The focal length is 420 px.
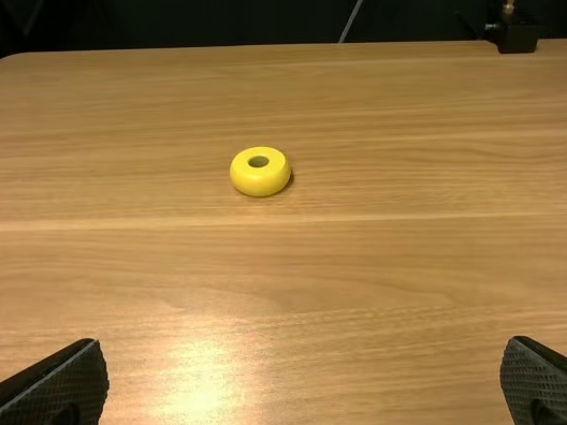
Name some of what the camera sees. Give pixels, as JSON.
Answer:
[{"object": "yellow ring", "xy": [261, 184]}]

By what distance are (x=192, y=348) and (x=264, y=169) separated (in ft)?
0.485

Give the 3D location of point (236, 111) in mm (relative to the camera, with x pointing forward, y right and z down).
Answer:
(441, -48, -106)

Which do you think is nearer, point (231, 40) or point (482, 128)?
point (482, 128)

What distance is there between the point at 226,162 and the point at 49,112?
0.744 feet

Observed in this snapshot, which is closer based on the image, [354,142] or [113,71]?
[354,142]

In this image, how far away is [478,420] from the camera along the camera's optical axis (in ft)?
0.648

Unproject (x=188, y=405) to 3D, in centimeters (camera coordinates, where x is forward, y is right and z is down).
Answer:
(21.3, -4.8, 9.8)

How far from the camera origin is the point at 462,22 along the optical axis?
58.2 cm

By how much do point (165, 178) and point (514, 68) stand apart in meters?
0.424

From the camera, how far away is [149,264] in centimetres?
28.7

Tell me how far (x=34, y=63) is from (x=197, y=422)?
0.543 m

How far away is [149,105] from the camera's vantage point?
457mm

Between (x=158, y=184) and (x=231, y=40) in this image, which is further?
(x=231, y=40)

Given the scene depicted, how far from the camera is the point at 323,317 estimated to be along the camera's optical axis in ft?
0.812

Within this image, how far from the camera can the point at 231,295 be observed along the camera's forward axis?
26.3cm

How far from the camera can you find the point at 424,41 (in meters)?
0.565

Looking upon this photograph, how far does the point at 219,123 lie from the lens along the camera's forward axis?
424mm
